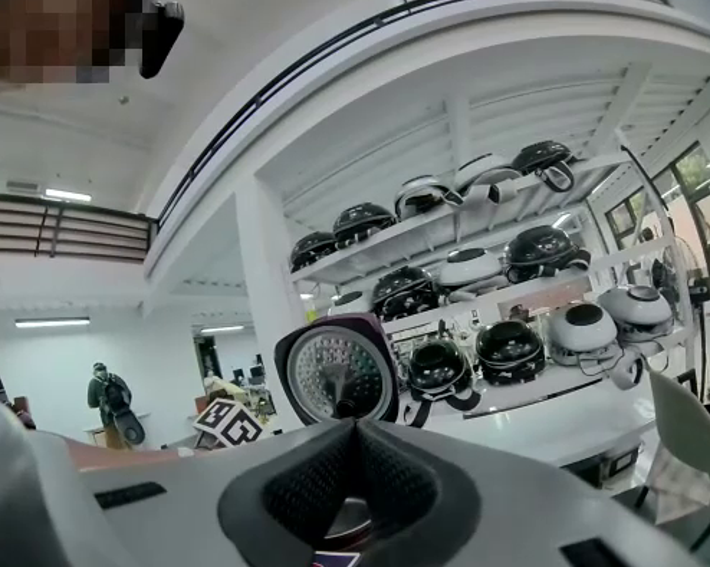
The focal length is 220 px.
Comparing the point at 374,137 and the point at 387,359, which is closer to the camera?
the point at 387,359

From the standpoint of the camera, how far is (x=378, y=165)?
202.5cm

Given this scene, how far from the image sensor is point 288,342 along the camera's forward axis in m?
0.444

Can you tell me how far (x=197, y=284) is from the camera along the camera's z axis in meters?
3.138

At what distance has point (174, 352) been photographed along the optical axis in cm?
333.3

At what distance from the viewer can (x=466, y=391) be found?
32.47 inches

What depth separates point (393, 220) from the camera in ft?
3.765

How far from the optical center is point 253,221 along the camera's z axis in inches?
51.81

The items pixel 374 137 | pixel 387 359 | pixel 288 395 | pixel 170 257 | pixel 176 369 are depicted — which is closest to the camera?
pixel 387 359

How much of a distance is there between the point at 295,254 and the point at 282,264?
0.161m

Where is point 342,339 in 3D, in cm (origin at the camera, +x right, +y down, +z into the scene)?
(-2.4, 10.9, 41.3)

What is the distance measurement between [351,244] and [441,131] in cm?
154.5

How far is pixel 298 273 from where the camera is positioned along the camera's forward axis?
1.247m

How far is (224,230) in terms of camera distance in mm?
1873

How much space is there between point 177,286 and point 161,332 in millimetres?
1365

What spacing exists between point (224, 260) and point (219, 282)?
2.750 feet

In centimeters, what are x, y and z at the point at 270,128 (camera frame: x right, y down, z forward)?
(-57.5, -109.8, 133.8)

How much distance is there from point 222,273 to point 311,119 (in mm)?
2861

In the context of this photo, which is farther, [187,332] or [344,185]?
[187,332]

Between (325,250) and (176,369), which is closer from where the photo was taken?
(325,250)

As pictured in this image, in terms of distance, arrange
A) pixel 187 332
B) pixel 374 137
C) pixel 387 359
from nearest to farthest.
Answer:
pixel 387 359
pixel 374 137
pixel 187 332

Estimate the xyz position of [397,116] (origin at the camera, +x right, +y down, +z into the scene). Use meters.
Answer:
(0.321, -1.303, 1.504)

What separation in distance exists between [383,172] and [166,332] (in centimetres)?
453.1
